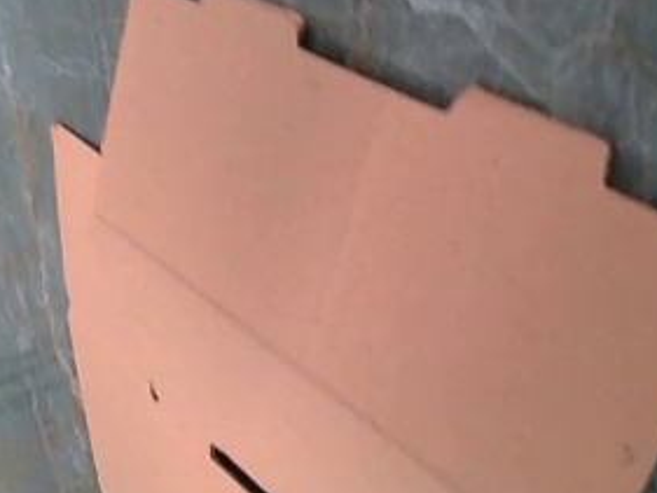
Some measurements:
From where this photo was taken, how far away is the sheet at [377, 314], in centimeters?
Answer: 11.9
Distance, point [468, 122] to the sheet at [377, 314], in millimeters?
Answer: 31
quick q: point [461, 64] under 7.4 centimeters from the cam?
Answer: no
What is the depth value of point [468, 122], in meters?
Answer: 0.099
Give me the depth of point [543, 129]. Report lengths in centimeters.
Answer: 9.1
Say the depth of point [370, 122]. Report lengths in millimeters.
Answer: 111
